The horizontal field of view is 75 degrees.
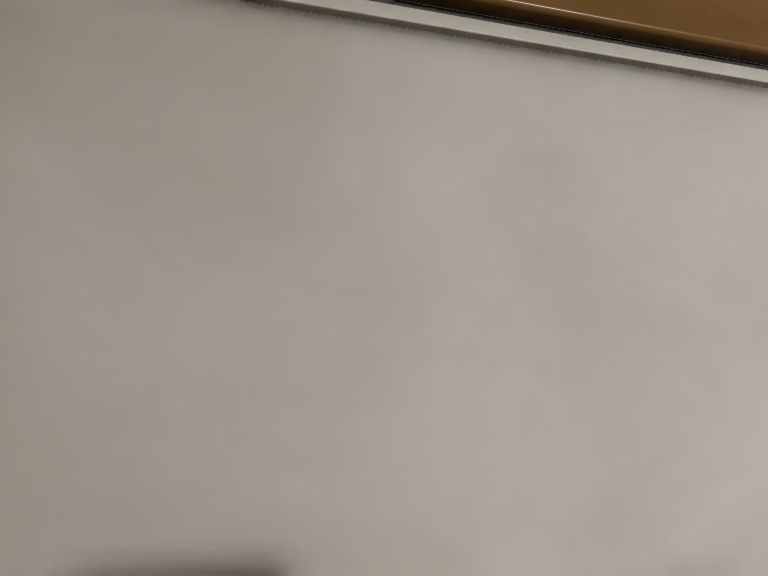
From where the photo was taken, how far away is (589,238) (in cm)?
53.2

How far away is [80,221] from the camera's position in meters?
0.433

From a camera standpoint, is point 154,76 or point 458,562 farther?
point 458,562

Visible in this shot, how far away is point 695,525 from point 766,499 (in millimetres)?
102

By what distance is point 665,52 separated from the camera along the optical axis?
1.715ft

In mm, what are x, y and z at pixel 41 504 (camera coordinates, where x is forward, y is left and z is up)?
(439, 303, -192)

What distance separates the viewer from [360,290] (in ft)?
1.593

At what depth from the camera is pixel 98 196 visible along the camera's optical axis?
0.435 m

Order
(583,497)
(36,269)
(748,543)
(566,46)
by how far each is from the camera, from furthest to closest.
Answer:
(748,543) → (583,497) → (566,46) → (36,269)

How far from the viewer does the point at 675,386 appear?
564 mm

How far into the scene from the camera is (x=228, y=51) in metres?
0.449

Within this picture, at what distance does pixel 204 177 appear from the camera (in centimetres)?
45.1

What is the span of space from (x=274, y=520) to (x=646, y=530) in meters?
0.419

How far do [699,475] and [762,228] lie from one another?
0.296 meters

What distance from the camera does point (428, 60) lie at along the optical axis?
0.486m

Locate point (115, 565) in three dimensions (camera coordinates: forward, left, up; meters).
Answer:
(0.455, 0.246, -0.254)

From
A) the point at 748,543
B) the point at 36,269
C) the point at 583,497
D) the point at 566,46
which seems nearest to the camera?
the point at 36,269

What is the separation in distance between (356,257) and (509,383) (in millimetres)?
210

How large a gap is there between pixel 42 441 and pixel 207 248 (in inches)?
8.71

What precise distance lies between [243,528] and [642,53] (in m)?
0.625

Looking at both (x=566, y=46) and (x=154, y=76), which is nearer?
(x=154, y=76)

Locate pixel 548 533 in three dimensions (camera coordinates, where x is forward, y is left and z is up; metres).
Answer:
(0.542, -0.180, -0.268)
